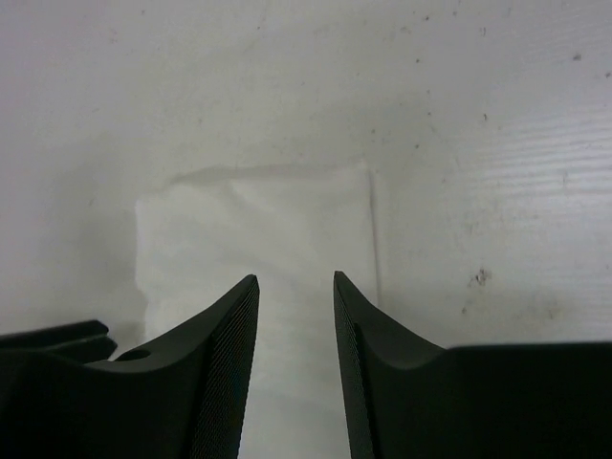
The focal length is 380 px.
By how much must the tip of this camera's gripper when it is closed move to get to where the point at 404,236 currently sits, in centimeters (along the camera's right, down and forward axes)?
(5.7, -1.7, 5.3)

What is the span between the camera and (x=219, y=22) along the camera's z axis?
27.6cm

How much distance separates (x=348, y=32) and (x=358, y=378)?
0.208 m

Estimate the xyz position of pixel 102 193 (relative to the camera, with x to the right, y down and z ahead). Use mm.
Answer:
(-185, -36, 338)

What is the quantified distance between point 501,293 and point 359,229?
7.9 centimetres

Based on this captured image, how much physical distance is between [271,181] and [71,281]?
0.245 meters

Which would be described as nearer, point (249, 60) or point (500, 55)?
point (500, 55)

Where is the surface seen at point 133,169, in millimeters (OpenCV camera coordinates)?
(-148, -54, 317)

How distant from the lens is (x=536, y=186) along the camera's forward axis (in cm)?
17.2

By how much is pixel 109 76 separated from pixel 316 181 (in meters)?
0.244

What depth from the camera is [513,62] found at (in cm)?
17.9

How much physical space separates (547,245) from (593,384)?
0.162 metres

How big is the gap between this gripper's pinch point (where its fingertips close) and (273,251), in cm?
9.6

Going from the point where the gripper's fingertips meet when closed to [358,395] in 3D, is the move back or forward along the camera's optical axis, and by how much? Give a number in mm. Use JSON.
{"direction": "back", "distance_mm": 68}

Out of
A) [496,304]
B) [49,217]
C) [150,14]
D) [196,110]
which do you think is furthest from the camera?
[49,217]

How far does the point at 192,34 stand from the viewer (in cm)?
28.9

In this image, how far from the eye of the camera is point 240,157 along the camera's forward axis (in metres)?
0.260

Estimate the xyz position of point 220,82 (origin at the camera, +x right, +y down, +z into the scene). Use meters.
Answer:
(-0.063, -0.109, 0.272)

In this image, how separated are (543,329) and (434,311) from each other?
0.159ft

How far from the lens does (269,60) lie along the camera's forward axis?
251 millimetres

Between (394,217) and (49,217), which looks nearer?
(394,217)

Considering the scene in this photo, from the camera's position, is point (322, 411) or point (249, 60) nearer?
point (322, 411)

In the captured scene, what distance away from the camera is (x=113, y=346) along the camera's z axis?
0.797 ft

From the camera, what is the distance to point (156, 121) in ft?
1.001

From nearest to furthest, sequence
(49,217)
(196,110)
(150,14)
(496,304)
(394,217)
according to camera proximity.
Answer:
1. (496,304)
2. (394,217)
3. (196,110)
4. (150,14)
5. (49,217)

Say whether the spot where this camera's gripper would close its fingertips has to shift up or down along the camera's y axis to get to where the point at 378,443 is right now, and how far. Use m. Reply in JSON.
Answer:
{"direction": "down", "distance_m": 0.018}

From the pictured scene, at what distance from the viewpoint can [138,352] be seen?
3.06 inches
